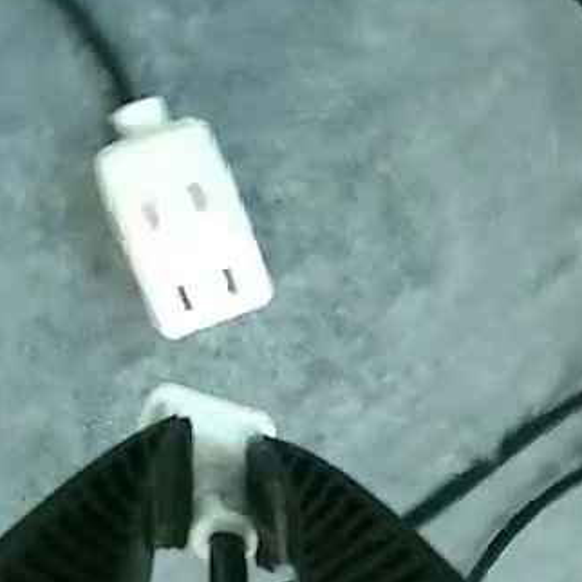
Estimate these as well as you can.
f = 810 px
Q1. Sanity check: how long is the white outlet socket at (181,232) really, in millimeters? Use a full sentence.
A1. At full length, the white outlet socket at (181,232) measures close to 57 millimeters.

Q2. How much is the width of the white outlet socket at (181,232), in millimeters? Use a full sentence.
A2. The true width of the white outlet socket at (181,232) is 31 millimeters.

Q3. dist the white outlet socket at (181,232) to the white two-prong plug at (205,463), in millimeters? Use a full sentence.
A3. From the white outlet socket at (181,232) to the white two-prong plug at (205,463) it is 77 millimeters.

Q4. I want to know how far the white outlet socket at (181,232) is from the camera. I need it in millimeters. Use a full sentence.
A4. In camera coordinates, the white outlet socket at (181,232) has a depth of 192 millimeters.

